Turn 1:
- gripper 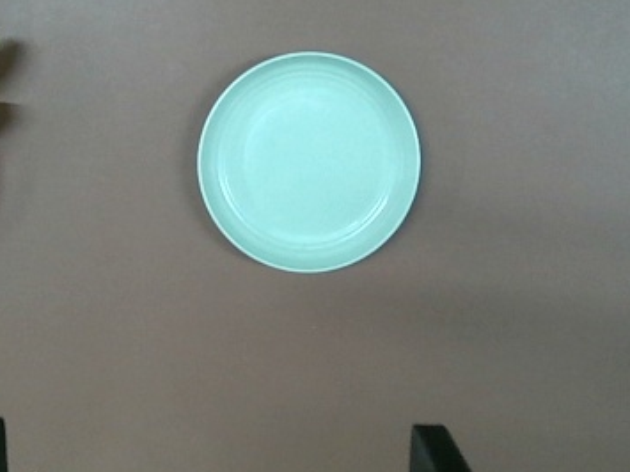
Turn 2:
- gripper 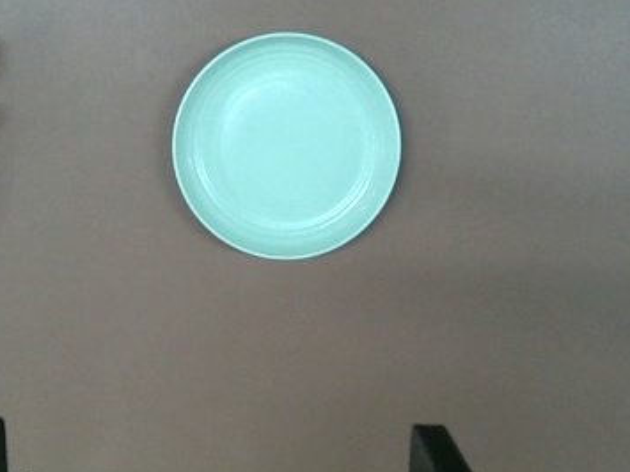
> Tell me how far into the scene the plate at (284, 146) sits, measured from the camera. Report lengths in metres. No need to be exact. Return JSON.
{"value_m": 0.62}
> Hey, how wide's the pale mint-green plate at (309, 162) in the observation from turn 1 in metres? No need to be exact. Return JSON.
{"value_m": 0.20}
